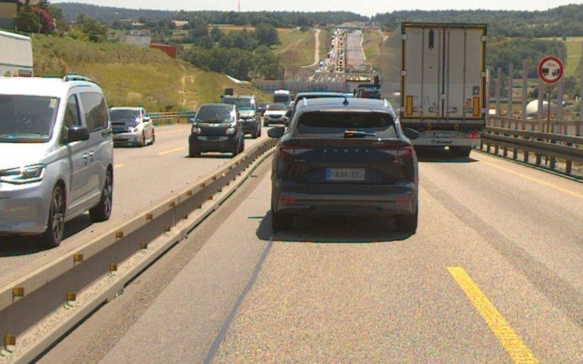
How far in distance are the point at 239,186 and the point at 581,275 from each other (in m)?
11.7

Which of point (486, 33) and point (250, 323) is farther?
point (486, 33)

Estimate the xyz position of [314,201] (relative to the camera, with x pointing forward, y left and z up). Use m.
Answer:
(13.16, -0.27, -0.20)

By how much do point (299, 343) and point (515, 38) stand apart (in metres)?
27.9

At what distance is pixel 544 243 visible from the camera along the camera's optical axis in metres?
13.2

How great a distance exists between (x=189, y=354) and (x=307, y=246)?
5603mm

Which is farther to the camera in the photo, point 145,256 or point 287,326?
point 145,256

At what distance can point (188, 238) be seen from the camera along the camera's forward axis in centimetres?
1346

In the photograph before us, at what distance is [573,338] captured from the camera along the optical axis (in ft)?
25.3

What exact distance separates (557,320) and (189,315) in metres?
2.68

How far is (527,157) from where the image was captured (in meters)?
33.9

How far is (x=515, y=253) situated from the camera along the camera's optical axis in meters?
12.2

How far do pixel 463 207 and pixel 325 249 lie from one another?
19.3 feet

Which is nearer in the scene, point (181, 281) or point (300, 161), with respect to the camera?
point (181, 281)

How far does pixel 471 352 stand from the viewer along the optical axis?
23.7 feet

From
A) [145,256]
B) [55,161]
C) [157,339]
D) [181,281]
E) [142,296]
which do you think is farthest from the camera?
[55,161]

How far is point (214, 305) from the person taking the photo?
9.03 metres

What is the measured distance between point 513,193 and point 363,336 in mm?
13616

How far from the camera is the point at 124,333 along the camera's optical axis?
7.81 m

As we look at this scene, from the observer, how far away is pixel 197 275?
10.6 metres

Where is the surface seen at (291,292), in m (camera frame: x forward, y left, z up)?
(9.53, -0.01, -0.86)

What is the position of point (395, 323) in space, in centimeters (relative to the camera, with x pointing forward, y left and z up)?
(820, -74, -95)

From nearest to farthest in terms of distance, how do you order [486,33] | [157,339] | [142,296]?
[157,339], [142,296], [486,33]
